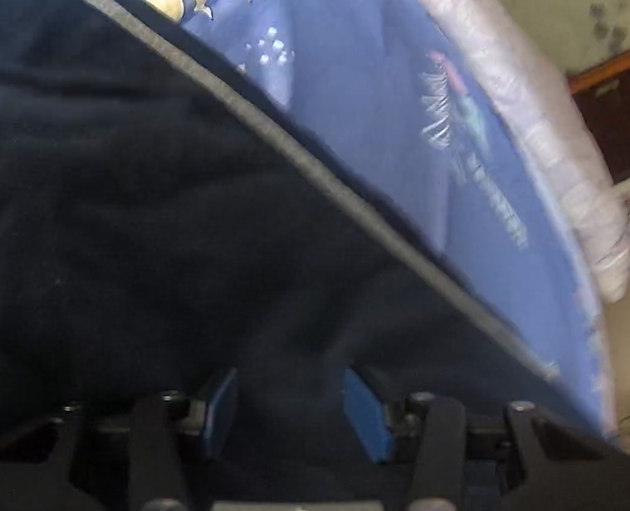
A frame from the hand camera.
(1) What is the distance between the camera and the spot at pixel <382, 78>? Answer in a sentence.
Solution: The distance from the camera to the spot at pixel <382, 78> is 15.4 inches.
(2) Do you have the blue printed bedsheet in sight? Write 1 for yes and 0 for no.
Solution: 1
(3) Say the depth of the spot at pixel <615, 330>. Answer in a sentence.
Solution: The spot at pixel <615, 330> has a depth from the camera of 71.2 inches.
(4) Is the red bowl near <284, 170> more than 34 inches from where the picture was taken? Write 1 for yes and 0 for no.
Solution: There isn't a red bowl in this view.
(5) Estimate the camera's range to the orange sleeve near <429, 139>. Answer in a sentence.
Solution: I don't see the orange sleeve anywhere in the frame.
